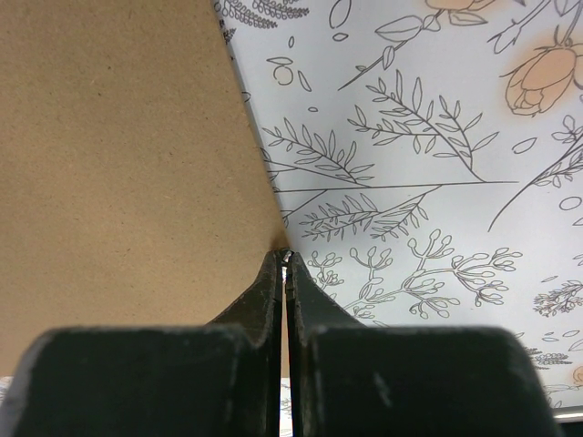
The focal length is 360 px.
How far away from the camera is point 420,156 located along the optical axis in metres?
0.119

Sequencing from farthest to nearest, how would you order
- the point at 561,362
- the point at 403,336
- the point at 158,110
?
the point at 561,362 > the point at 158,110 > the point at 403,336

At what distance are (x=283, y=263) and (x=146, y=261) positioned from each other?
0.069 meters

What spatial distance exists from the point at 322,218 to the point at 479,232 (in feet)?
0.197

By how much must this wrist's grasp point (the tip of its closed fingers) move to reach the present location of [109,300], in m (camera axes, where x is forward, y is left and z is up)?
(0.037, 0.093, -0.025)

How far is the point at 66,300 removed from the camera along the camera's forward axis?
0.192 meters

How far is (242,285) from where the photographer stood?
167mm

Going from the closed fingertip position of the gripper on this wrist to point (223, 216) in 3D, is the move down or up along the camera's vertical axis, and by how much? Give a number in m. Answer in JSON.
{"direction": "up", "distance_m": 0.019}

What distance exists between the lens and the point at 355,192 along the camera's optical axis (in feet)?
0.431

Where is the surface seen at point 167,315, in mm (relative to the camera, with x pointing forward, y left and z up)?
(188, 65, -51)

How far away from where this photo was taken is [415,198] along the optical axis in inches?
5.09

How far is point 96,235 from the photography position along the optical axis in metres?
0.157

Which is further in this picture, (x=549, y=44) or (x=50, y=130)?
(x=50, y=130)

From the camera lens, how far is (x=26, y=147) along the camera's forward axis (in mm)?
133

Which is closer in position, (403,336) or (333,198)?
(403,336)

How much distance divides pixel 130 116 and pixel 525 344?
7.85 inches

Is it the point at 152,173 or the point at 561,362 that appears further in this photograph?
the point at 561,362

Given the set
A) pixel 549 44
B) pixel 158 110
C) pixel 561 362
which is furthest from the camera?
pixel 561 362

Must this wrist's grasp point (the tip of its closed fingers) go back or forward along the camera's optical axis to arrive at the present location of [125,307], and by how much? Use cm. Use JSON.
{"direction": "forward", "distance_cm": 3.9}

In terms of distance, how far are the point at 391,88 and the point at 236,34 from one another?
49mm

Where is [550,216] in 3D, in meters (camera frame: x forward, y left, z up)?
(0.126, -0.093, 0.001)

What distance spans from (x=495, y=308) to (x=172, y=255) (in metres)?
0.146

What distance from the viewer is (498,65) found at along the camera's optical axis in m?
0.099

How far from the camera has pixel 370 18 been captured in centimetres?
9.6

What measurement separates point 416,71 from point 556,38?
35 mm

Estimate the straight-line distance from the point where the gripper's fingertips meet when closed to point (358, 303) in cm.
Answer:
4.5

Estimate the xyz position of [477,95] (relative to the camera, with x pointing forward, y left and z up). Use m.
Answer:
(0.105, -0.056, 0.037)
